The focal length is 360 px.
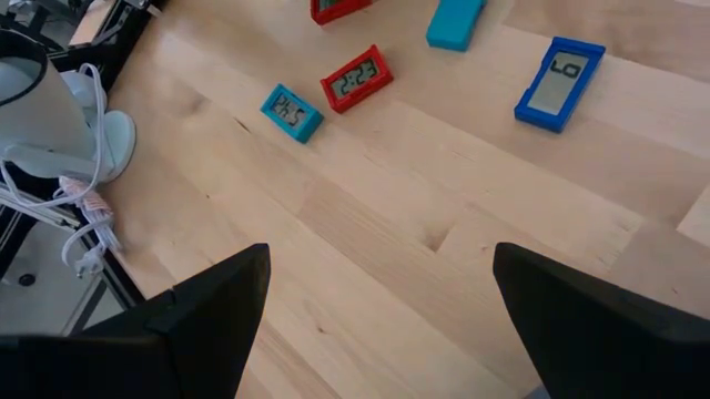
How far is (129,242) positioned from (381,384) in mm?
355

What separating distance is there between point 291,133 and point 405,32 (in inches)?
5.63

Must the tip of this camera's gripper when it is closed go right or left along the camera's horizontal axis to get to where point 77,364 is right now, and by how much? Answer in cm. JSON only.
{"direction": "left", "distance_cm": 4.3}

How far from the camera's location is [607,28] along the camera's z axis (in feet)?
0.856

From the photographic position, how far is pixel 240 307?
0.278 feet

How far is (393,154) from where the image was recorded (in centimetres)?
31.5

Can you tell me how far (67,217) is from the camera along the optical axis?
49.2 centimetres

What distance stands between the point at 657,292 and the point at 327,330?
23.2cm

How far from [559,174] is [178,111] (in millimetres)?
432

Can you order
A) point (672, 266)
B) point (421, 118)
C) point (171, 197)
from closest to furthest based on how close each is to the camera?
point (672, 266)
point (421, 118)
point (171, 197)

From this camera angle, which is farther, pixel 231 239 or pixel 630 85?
pixel 231 239

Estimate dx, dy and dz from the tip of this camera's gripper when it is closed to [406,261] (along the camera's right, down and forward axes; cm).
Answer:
(3.2, 3.3, 18.1)

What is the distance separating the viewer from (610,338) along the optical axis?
0.215ft

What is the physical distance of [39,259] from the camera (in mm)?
2050

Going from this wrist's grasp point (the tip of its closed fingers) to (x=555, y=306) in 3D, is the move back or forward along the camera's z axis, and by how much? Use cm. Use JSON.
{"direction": "back", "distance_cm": 2.9}

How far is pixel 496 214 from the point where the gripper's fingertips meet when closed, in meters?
0.185

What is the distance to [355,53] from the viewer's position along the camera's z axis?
13.97 inches

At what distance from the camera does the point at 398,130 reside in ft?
1.040

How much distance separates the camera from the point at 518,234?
0.848 ft

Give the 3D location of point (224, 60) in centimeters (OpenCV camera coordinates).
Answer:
(-15.7, -16.6, 43.9)

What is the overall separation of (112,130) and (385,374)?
0.474 metres

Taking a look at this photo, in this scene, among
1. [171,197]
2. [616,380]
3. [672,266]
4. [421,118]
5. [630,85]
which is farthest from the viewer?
[171,197]

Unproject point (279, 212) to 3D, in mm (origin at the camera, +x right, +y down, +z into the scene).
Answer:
(-73, 15, 355)

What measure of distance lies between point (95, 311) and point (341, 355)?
1965mm

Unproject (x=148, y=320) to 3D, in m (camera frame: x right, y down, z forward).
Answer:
(-0.035, 0.021, 0.061)

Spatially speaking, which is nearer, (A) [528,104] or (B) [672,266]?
(B) [672,266]
